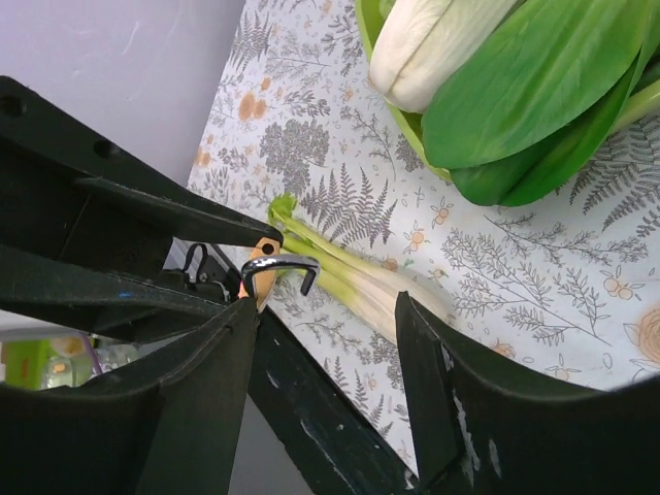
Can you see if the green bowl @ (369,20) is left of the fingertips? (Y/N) N
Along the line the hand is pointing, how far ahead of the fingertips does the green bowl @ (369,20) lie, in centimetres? 32.7 centimetres from the fingertips.
